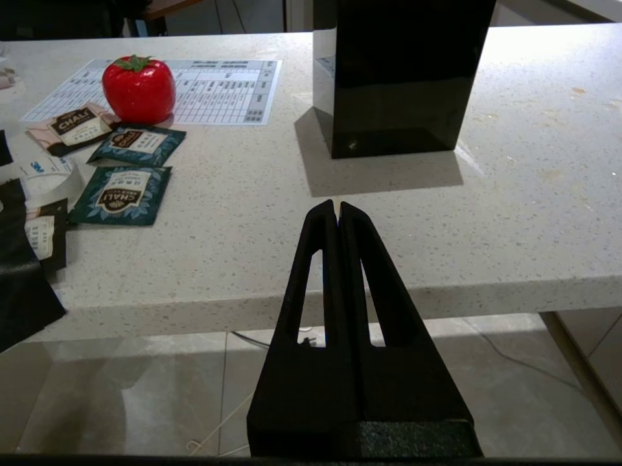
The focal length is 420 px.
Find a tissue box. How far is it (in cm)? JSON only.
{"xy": [400, 71], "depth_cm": 37.9}
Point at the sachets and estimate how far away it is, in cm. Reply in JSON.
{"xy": [121, 195], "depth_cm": 36.8}
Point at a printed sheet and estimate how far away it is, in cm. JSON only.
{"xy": [196, 90], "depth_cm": 56.7}
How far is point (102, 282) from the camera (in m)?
0.304
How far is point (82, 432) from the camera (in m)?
1.114
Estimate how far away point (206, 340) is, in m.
1.292
